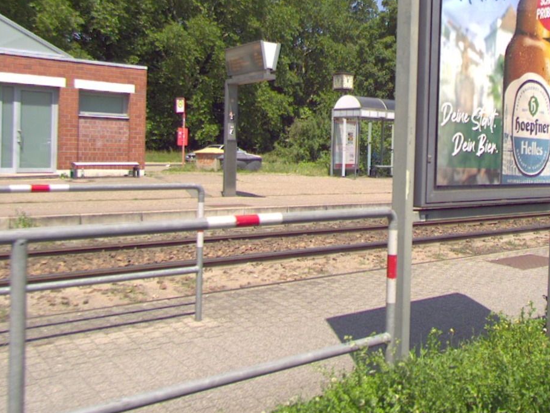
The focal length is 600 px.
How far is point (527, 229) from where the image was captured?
35.4 feet

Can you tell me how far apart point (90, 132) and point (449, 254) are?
13.1 m

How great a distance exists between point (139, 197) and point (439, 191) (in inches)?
444

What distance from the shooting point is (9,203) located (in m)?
11.6

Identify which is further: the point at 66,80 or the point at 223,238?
the point at 66,80

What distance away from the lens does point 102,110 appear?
18728 mm

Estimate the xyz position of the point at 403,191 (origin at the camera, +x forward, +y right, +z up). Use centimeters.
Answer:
(278, 61, 7)

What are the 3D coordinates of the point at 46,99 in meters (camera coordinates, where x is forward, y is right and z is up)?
(17.80, -6.39, 2.96)

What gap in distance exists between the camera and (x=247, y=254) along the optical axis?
747cm

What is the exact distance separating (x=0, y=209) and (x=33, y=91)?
840 cm

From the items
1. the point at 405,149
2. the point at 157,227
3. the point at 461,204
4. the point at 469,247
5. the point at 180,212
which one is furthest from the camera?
the point at 180,212

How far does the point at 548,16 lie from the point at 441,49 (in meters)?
0.96

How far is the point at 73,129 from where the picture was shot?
59.3 feet

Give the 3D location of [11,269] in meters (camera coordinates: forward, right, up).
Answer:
(6.99, -2.82, -0.63)

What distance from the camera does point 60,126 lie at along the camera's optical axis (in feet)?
58.6

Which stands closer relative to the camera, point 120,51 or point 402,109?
point 402,109

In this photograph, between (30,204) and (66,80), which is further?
(66,80)

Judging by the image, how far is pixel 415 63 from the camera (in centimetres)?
271

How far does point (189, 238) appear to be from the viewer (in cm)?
875

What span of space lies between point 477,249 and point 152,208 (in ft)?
18.5

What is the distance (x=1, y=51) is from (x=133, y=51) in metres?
36.2

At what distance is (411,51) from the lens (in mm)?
2690

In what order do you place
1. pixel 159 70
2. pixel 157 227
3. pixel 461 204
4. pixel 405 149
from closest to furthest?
pixel 405 149
pixel 461 204
pixel 157 227
pixel 159 70
